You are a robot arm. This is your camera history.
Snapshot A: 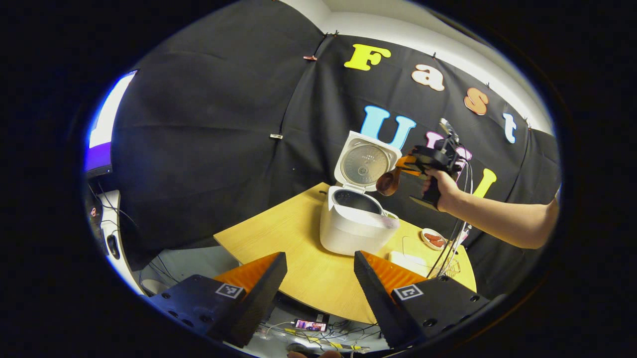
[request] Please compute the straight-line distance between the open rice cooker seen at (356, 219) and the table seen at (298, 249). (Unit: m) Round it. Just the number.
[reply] 0.21
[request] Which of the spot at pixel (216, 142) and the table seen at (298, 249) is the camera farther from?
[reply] spot at pixel (216, 142)
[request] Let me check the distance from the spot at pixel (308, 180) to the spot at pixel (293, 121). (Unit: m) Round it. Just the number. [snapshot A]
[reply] 0.48
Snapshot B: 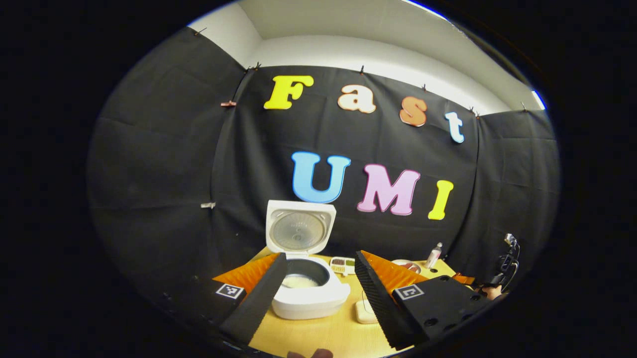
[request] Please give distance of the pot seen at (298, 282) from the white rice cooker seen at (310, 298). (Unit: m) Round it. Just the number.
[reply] 0.22
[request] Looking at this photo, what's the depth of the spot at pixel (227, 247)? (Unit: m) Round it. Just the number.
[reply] 0.85
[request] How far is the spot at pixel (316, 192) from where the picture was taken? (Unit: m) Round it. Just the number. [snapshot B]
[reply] 0.89
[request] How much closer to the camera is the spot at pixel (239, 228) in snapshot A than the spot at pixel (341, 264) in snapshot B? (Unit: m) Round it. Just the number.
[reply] 0.30
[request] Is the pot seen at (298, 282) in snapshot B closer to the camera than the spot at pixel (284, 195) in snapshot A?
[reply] Yes
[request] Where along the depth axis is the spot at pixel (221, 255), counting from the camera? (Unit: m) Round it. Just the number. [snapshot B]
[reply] 0.81
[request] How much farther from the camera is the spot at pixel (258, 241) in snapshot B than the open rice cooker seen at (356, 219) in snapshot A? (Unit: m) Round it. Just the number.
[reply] 0.50
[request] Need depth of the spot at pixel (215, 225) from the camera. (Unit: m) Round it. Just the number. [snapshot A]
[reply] 0.80
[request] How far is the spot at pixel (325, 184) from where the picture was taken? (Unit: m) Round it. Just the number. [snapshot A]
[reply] 1.01
